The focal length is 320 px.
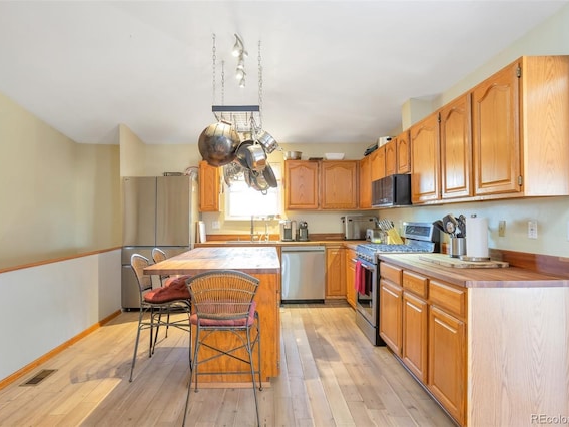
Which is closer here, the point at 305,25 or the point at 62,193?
the point at 305,25

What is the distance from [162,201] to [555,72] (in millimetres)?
4138

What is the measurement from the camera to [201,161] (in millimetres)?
4944

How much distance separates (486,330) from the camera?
1.78 m

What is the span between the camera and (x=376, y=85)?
345cm

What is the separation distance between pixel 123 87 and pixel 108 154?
1880 millimetres

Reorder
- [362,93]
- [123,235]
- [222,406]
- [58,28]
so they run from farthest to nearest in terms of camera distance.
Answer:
[123,235], [362,93], [58,28], [222,406]

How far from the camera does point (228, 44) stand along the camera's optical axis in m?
2.75

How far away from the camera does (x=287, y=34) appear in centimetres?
261

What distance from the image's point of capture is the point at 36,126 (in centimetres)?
398

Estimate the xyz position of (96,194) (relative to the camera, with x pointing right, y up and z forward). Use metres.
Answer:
(-3.02, 0.30, 4.98)

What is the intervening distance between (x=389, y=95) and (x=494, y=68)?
114 centimetres

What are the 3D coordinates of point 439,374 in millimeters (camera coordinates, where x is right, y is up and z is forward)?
(993, -1035, 2069)

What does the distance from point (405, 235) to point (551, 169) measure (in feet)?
6.75

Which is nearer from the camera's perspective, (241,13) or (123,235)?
(241,13)

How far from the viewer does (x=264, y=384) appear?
239 centimetres

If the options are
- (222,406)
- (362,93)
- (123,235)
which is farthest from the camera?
(123,235)

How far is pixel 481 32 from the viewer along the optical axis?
7.98ft

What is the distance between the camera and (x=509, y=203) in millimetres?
2332

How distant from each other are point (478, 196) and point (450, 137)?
56 centimetres

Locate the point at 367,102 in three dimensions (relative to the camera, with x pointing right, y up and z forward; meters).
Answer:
(1.00, 1.34, 3.86)

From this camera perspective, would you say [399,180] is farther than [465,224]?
Yes

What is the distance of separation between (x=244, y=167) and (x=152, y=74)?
1542 millimetres
